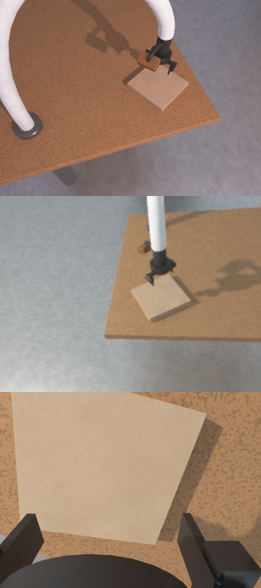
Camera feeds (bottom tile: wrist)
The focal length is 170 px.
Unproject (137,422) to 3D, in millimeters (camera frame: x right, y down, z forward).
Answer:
(7, -62, 154)

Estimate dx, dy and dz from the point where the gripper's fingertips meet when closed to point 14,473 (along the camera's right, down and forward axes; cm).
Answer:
(-12.1, -4.1, 8.9)

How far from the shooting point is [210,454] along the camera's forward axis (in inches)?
7.75

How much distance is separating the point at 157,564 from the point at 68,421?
245 mm

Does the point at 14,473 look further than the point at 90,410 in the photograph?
Yes

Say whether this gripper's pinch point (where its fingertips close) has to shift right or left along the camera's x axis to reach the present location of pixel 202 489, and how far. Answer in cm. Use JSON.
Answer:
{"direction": "right", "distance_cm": 10.7}

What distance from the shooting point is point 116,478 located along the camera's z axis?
7.00 inches

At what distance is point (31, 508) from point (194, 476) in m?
0.196

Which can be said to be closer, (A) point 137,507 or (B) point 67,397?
(B) point 67,397

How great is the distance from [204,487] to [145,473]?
3.56 inches

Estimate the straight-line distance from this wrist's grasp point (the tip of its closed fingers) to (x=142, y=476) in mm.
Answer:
87

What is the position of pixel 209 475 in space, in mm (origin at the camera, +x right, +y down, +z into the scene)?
(99, -19, 209)

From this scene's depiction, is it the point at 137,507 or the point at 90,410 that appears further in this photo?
the point at 137,507

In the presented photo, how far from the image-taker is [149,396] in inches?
6.53

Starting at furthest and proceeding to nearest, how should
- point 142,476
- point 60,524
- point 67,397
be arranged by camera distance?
point 60,524 → point 142,476 → point 67,397

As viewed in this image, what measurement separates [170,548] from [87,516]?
143mm

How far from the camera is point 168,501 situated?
19.5cm

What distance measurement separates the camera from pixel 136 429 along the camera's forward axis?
0.157 meters

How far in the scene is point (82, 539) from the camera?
9.57 inches

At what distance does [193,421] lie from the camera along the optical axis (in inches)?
6.16

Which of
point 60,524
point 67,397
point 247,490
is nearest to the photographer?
point 67,397

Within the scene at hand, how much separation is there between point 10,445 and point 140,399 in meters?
0.144

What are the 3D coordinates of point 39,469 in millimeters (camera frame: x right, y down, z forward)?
(-91, -21, 168)

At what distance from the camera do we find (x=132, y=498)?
0.190 m

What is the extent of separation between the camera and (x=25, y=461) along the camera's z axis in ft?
0.536

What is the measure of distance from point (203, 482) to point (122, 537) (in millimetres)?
124
